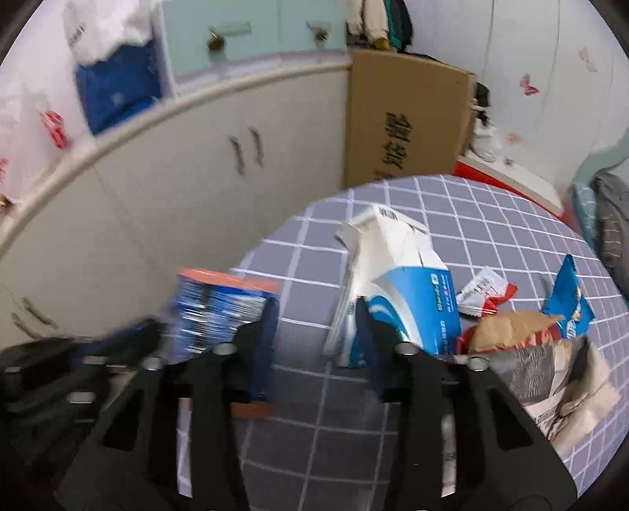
Would you say the spot at (179,380) sits under 4 cm away from the camera?
[A] No [B] Yes
A
what is distance between the spot at (160,68) and the spot at (498,126)
[A] 106.5 cm [B] 157.8 cm
B
distance the spot at (153,254) and the spot at (179,380)
[A] 112.1 cm [B] 32.4 cm [C] 60.3 cm
C
How long would a straight line from the spot at (119,221) to the spot at (149,163) be?
[A] 15.0 cm [B] 32.8 cm [C] 72.0 cm [D] 157.9 cm
A
The spot at (244,381) — depth?
[A] 24.8 cm [B] 10.3 cm [C] 6.7 cm [D] 16.0 cm
C
distance camera the spot at (498,126)
[A] 171.5 cm [B] 31.7 cm [C] 97.7 cm [D] 55.7 cm
C
Tell me the distance from the camera to the spot at (119,221).
[A] 75.7 cm [B] 41.3 cm
B
